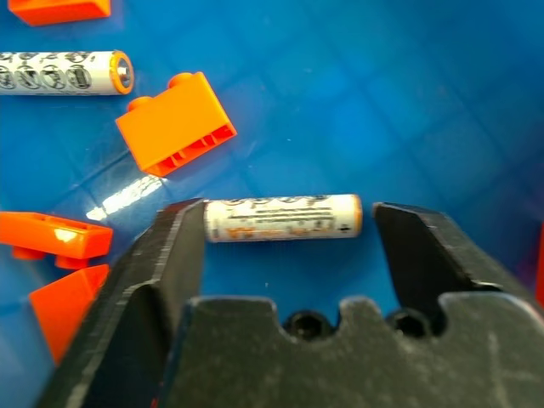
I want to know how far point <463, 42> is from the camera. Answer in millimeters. about 112 millimeters
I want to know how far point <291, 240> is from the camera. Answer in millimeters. about 112 millimeters
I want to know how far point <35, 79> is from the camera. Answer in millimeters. about 106 millimeters
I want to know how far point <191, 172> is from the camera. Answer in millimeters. about 113 millimeters
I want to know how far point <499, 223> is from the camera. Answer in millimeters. about 106 millimeters
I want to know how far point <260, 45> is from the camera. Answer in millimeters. about 116 millimeters
